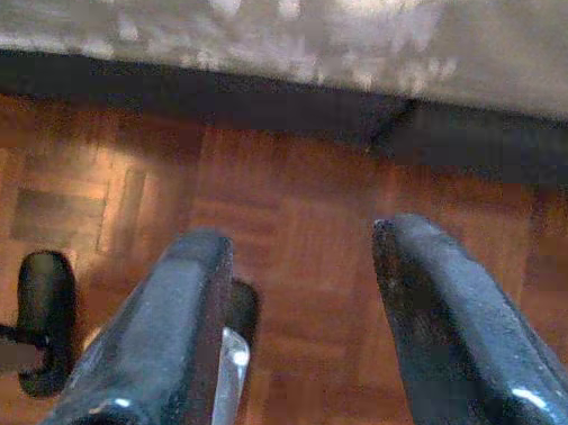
pixel <469, 304> distance from lens	6 centimeters
pixel <476, 193> camera depth	74 centimeters
pixel <289, 18> range from camera	35 centimeters
pixel <413, 106> to pixel <469, 304> dist	41 centimeters
nearest to cam (pixel <44, 164>|pixel <78, 38>)	pixel <78, 38>
range to pixel <69, 245>	69 centimeters
pixel <44, 164> ↔ pixel <289, 18> distance	51 centimeters
range to pixel <413, 106>	45 centimeters
